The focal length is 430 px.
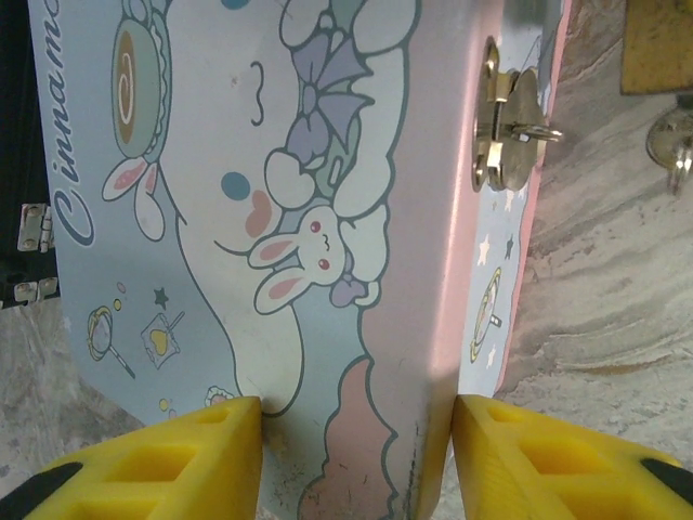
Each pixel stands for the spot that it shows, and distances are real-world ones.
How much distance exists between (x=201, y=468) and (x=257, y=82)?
2.51 inches

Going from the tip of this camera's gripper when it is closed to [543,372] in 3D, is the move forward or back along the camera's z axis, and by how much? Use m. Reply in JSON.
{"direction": "forward", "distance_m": 0.036}

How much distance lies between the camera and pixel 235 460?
0.073 meters

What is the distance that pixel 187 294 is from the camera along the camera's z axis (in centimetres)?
9.8

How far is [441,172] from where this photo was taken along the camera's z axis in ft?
0.199

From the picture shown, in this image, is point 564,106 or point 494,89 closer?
point 494,89

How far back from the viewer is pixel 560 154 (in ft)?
0.381

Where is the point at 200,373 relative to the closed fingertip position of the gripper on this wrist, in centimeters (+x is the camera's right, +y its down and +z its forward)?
(-3.7, -0.8, 0.8)

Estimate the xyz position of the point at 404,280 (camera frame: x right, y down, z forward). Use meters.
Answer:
(0.008, 0.003, 0.067)

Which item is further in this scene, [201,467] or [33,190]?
[33,190]

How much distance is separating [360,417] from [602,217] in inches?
3.36

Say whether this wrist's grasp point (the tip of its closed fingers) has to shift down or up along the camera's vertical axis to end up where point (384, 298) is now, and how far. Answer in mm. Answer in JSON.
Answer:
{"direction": "up", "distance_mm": 29}

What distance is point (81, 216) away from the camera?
12.0 cm

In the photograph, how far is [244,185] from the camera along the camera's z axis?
0.268 feet

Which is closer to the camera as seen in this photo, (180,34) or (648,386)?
(180,34)

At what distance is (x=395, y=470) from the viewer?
76 mm

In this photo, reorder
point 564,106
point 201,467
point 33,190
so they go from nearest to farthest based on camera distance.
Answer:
1. point 201,467
2. point 564,106
3. point 33,190

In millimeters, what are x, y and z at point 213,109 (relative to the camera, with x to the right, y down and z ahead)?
(-27, -29, 82)

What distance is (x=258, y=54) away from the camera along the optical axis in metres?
0.074

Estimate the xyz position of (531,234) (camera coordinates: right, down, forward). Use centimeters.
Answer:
(5.2, -0.8, 12.4)

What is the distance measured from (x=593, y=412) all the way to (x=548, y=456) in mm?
66

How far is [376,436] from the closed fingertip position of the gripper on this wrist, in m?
0.018

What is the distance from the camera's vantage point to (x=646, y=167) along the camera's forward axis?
0.106m

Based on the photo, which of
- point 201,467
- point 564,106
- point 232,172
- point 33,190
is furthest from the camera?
point 33,190

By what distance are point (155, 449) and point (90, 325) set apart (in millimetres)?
77

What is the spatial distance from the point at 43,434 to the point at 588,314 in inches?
18.79

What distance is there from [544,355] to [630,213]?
47 mm
